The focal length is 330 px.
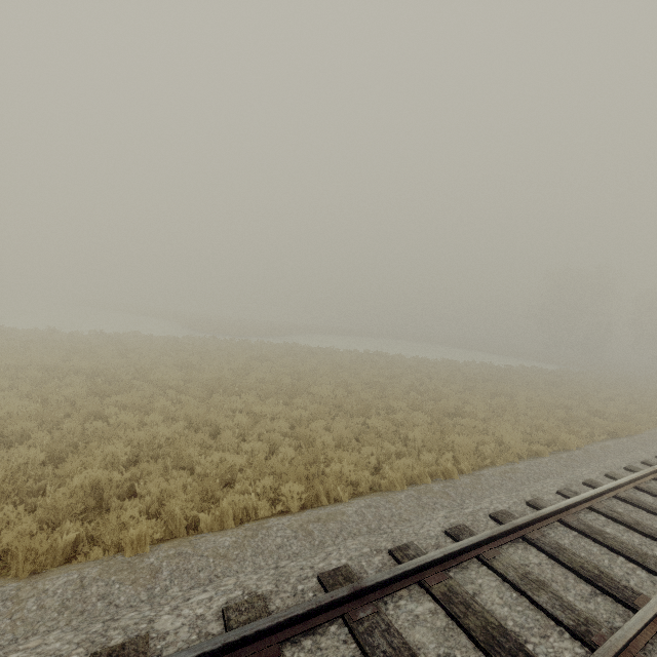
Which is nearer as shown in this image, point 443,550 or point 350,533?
point 443,550

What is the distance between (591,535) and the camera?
5172 millimetres

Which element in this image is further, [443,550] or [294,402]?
[294,402]

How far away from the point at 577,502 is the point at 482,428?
5.78m

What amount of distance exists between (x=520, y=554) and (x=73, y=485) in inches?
270

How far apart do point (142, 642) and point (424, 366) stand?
22.7 meters

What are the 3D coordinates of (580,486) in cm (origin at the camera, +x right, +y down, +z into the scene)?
(536, 335, 698)

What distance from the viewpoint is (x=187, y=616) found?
3215mm

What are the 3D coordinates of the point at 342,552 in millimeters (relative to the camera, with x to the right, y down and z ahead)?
(183, 2955, 4328)

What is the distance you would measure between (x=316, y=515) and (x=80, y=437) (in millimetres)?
5876

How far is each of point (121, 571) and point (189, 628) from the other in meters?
1.31

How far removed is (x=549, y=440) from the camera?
34.6 ft

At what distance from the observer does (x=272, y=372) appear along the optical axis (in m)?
17.0

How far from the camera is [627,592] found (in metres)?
4.06

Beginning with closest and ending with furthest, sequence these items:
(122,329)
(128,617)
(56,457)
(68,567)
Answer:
(128,617), (68,567), (56,457), (122,329)

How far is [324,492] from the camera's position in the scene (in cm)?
621

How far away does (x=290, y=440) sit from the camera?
8500 mm

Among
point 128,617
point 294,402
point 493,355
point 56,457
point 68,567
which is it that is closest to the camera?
point 128,617

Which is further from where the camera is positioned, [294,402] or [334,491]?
[294,402]

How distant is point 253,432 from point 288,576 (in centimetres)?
539

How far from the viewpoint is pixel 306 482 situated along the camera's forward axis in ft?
20.3
